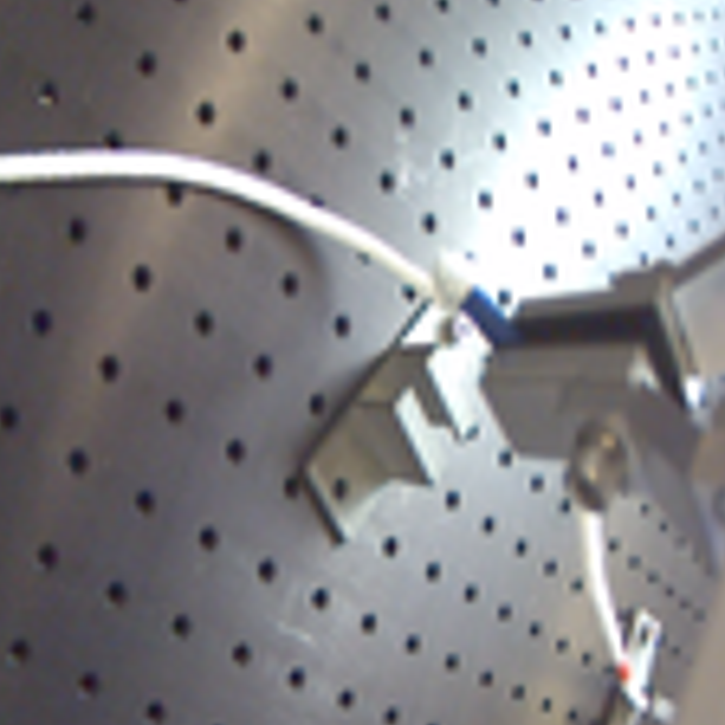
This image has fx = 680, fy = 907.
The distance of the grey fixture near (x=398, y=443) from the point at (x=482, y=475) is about seven centimetres.
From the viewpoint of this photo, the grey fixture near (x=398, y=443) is twenty-four centimetres away.
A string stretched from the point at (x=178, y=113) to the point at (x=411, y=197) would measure ten centimetres.
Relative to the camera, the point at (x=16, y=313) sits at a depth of nineteen centimetres.
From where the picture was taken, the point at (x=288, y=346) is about twenty-four centimetres away.
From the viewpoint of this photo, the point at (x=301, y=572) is twenty-five centimetres away.
